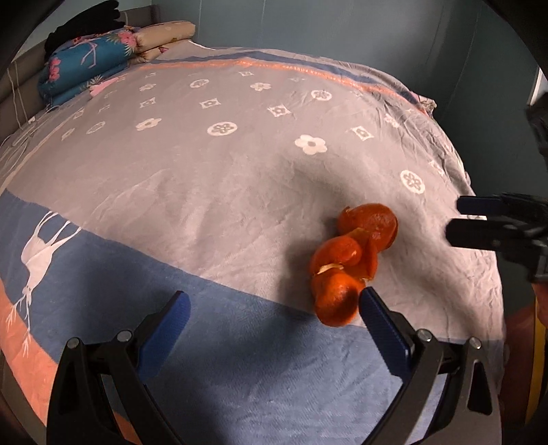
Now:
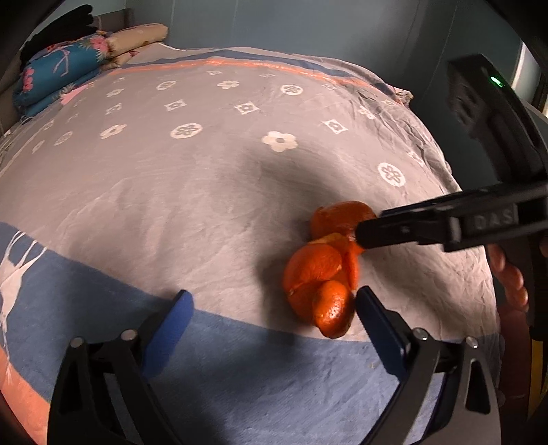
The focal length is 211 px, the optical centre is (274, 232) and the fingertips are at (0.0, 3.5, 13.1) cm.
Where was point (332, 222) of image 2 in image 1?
[357, 221]
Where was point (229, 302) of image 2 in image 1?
[263, 284]
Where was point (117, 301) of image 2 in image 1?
[156, 278]
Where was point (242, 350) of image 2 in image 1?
[272, 327]
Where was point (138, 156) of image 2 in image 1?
[175, 150]
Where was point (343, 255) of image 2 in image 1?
[363, 250]
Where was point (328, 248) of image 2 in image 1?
[350, 243]
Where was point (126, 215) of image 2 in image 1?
[166, 203]
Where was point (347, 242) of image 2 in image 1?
[369, 240]
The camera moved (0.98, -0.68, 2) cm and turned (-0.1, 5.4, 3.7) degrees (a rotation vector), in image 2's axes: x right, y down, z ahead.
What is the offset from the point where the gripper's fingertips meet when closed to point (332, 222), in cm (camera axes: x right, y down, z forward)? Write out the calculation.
Same point in image 1: (357, 221)
Lens distortion: small
With the camera's turn undone = (357, 221) rotated by (0.1, -5.4, -3.7) degrees = (334, 216)
Shift in y = 216 - 222 = -6 px, too small to triangulate
Depth ≈ 15.3 cm
Right of the camera = (x - centre x) · depth / focal length = (332 - 274) · 15.3 / 211 = 4.2 cm
Down from the camera = (y - centre y) · depth / focal length = (222 - 232) · 15.3 / 211 = -0.7 cm
Offset = (right, down, depth) - fingertips = (4.2, -0.7, 15.3) - (0.0, 3.5, 13.1) = (4.2, -4.2, 2.2) cm
Between the fingers? no
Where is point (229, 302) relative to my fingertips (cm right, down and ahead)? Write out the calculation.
Same point in image 1: (263, 284)
Lens distortion: too large to triangulate
Depth ≈ 13.1 cm
Right of the camera ≈ -2.9 cm
Down from the camera ≈ 4.6 cm
Offset = (right, down, depth) - fingertips = (-2.9, 4.6, 13.1) - (0.0, 3.5, 13.1) = (-2.9, 1.1, 0.0) cm
Between the fingers? maybe
